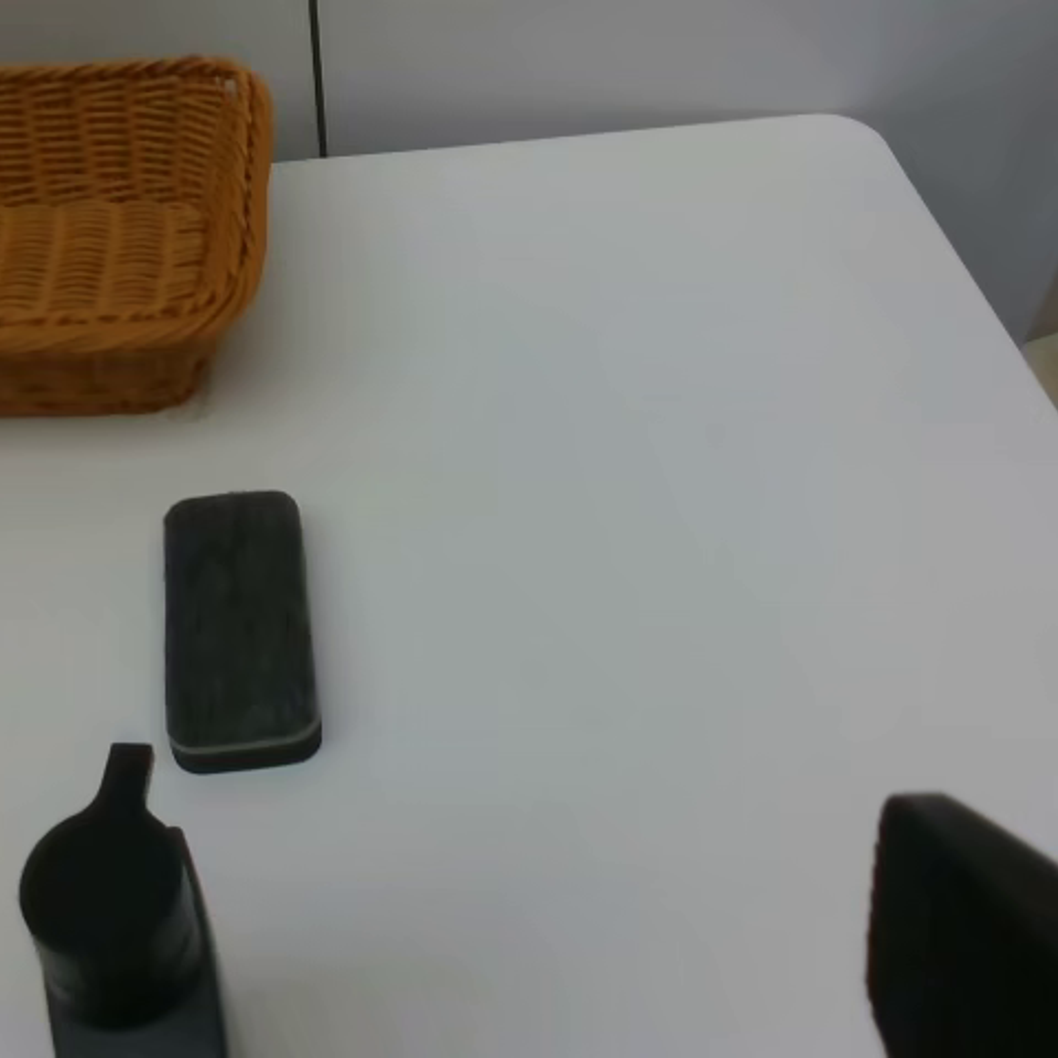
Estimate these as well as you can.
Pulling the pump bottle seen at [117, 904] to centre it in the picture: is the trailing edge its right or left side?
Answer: Left.
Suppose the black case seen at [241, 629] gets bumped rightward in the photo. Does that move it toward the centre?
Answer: Yes.
